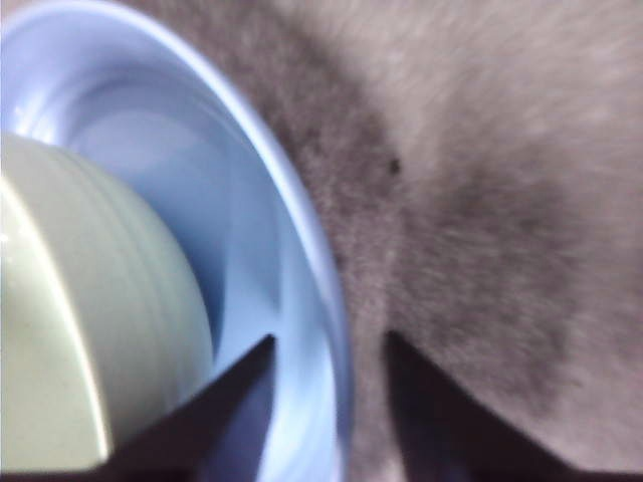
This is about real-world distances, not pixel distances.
Question: Any idea how far the spot at (55, 81) is from the spot at (431, 309)?
Answer: around 14.5 centimeters

Question: Any idea how far the spot at (322, 96) is from the spot at (385, 287)?
Answer: around 5.4 centimeters

Question: Any idea how far the spot at (401, 370) is from the spot at (333, 174)?
Answer: around 5.4 centimeters

Question: Verify: the spot at (385, 287) has smaller depth from the camera than the spot at (55, 81). Return a boolean.
Answer: true

Question: Quick one: the spot at (401, 370) or the spot at (333, 174), which is farther out from the camera?
Answer: the spot at (333, 174)

Question: Please tell me the depth of the spot at (431, 309) as seen from the camera.
Answer: around 11.5 centimeters

Question: Depth to the spot at (322, 96), please.
Answer: around 12.1 centimeters

